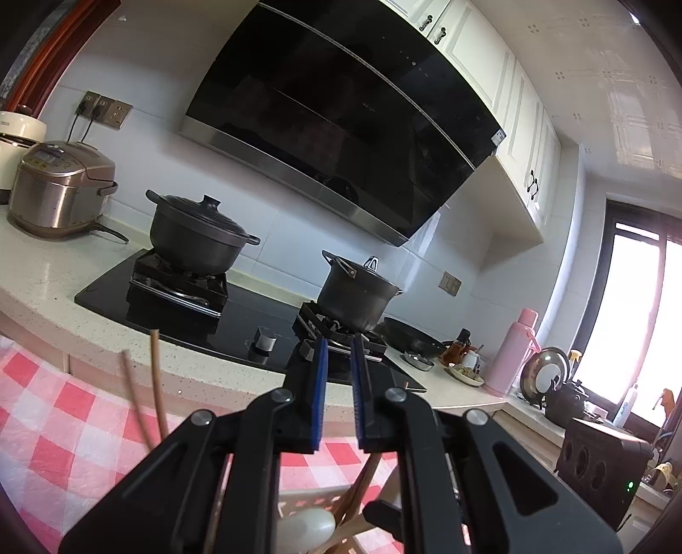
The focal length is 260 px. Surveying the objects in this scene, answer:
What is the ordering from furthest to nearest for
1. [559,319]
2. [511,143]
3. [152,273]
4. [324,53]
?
[559,319] > [511,143] > [324,53] > [152,273]

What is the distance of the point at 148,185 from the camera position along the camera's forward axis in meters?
0.644

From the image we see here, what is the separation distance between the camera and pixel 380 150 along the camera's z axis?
29.28 inches

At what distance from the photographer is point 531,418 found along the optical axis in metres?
0.747

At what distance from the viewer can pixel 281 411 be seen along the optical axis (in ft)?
0.250

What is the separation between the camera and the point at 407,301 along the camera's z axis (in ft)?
4.110

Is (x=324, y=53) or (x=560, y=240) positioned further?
(x=560, y=240)

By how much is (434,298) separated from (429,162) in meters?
0.771

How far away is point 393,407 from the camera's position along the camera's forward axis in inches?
3.07

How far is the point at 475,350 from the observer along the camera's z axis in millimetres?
1169

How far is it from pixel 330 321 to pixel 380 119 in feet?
1.974

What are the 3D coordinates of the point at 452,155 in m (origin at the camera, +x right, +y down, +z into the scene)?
(0.387, -0.430, 0.773)

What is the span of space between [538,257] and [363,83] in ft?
4.113

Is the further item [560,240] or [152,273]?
[560,240]

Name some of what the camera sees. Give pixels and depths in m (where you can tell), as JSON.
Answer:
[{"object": "rice cooker", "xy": [60, 187]}, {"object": "pink flask", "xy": [513, 353], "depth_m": 0.904}, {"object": "spoon", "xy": [304, 528]}]

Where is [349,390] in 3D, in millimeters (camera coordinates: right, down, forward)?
(18, 213, 483)

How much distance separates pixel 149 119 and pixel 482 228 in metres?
1.701

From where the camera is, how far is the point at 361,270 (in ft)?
2.194
